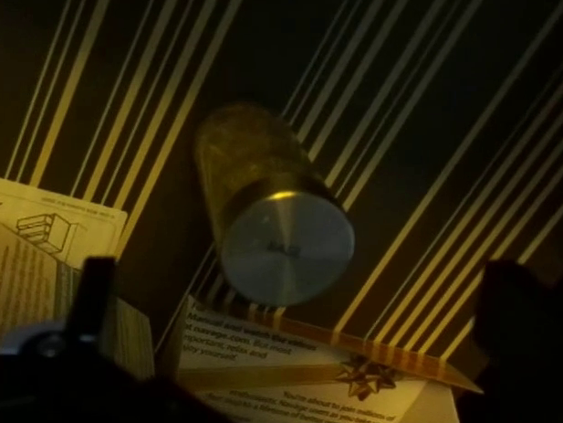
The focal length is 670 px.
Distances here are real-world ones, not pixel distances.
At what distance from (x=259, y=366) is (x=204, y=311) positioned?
0.162ft

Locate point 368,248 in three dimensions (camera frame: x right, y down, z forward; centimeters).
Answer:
(4.2, 1.9, 34.5)

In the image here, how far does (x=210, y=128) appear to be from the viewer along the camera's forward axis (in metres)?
0.279

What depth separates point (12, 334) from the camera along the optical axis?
0.234 m

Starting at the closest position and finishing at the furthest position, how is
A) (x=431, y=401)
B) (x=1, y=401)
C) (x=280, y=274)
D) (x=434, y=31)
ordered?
(x=1, y=401) → (x=280, y=274) → (x=434, y=31) → (x=431, y=401)

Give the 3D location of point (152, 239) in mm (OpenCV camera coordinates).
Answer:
(-62, 14, 316)

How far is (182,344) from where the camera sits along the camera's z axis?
1.108ft

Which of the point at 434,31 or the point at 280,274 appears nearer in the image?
the point at 280,274

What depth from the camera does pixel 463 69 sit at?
0.311 metres

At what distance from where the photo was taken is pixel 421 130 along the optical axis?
320mm

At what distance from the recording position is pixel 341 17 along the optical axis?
0.939ft

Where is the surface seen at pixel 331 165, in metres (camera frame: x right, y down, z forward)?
(0.022, -0.021, 0.318)

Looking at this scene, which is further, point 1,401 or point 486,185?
point 486,185

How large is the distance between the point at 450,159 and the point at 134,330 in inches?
6.65

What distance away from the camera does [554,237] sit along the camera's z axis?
36.3 cm

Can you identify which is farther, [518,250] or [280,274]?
[518,250]

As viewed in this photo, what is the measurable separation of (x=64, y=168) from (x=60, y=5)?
0.071 metres

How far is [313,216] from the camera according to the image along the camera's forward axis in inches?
8.36

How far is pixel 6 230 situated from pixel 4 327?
67 millimetres

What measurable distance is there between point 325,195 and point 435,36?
4.75 inches

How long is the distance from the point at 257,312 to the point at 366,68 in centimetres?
13.4

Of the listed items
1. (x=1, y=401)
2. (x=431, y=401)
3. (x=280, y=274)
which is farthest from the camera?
(x=431, y=401)

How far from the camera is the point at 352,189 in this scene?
32.7cm
